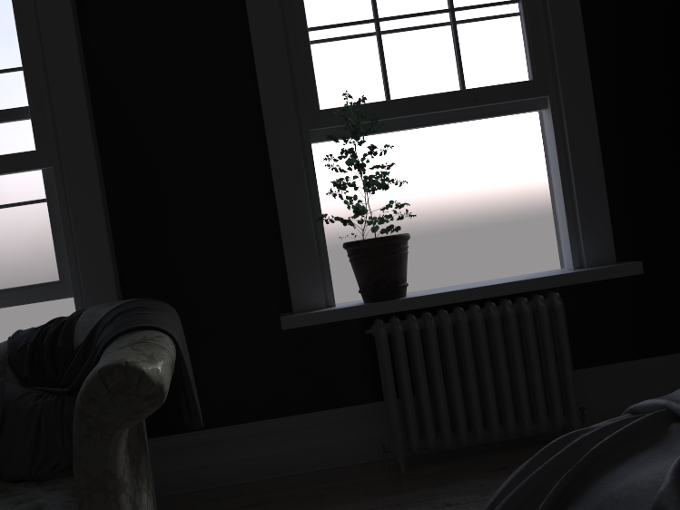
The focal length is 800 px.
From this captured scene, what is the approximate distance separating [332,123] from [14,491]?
8.11 ft

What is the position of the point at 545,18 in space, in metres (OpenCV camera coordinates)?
(1.15, -1.33, 4.60)

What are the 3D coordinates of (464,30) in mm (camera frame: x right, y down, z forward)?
(696, -1257, 4572)

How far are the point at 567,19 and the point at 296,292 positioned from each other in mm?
2145

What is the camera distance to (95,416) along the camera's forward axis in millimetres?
2823

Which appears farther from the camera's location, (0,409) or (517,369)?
(517,369)

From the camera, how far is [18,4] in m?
4.34

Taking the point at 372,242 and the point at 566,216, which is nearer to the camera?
the point at 372,242

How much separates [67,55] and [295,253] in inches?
63.9

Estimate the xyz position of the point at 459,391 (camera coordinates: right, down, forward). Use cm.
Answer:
(63, 72, 425)

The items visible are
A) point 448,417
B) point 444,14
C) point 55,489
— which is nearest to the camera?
point 55,489

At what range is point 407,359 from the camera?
4234mm

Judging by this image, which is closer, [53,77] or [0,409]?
[0,409]

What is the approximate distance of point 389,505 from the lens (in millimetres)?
3739

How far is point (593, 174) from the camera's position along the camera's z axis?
15.0 ft

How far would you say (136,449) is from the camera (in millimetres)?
3133

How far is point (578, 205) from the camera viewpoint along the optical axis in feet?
15.0

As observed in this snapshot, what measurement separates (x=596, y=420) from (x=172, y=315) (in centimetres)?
261

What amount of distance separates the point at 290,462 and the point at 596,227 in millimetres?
2170

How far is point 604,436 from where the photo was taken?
203 cm

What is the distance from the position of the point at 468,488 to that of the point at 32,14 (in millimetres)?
3359

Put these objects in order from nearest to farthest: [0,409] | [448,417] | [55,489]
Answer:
1. [55,489]
2. [0,409]
3. [448,417]

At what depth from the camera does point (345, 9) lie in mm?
4514
